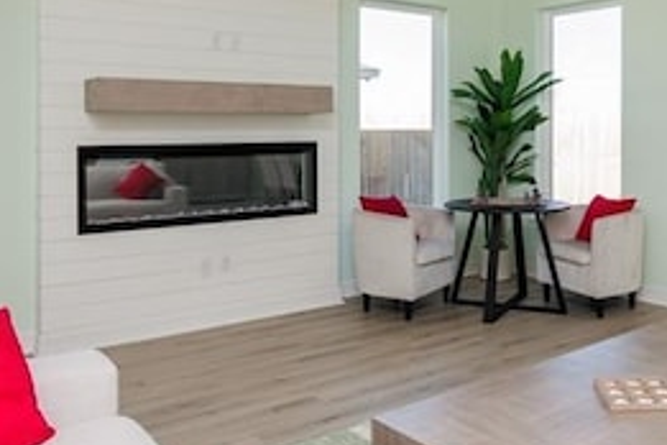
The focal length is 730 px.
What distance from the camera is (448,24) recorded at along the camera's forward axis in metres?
5.70

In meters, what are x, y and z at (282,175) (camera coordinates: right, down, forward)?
(-0.32, -0.35, 5.10)

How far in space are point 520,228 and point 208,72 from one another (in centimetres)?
240

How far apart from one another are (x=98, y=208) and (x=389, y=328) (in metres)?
1.86

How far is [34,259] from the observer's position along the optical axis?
14.4ft

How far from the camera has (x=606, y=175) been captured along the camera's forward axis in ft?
17.3

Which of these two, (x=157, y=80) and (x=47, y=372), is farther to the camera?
(x=157, y=80)

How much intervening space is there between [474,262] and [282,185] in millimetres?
1849

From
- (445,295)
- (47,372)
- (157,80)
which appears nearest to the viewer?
(47,372)

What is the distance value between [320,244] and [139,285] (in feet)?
4.02

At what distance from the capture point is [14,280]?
4.37 metres

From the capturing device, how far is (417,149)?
19.0 ft

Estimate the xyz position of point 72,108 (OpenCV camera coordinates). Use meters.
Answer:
(-1.45, -0.68, 4.38)

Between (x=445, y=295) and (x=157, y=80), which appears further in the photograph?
(x=445, y=295)

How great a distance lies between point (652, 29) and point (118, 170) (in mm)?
3624

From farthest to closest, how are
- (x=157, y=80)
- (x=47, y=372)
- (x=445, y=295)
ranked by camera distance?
1. (x=445, y=295)
2. (x=157, y=80)
3. (x=47, y=372)

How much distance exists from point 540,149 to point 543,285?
1.13 meters

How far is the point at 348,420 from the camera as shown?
324 centimetres

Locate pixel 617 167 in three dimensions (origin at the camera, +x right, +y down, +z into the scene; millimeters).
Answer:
(2125, -411, 5170)

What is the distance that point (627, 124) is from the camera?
4.99m

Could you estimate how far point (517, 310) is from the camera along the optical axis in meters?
4.89

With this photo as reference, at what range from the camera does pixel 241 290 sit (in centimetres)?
496
